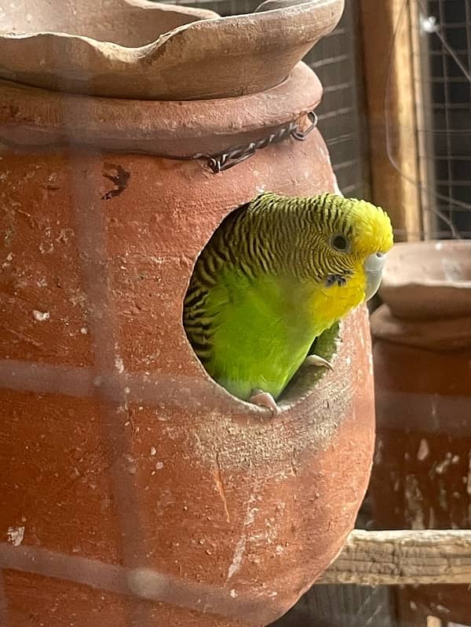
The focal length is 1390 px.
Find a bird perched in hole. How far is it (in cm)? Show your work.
Position in the image: (281, 287)
Edges: (206, 368), (359, 201)
Span in pixels = √((359 - 206)² + (368 - 201)²) = 226 px
Physical span ≈ 8.2 cm
Depth = focal length × physical span / span in pixels = 1390 × 8.2 / 226 = 50.4 cm
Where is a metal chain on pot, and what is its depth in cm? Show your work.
Position in the image: (253, 146)
Edges: (171, 157), (315, 123)
Span in pixels = √((315 - 171)² + (157 - 123)²) = 148 px
Physical span ≈ 5.2 cm
Depth = focal length × physical span / span in pixels = 1390 × 5.2 / 148 = 48.8 cm
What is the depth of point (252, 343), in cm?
51.0
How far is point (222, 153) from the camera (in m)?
0.479
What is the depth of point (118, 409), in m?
0.467
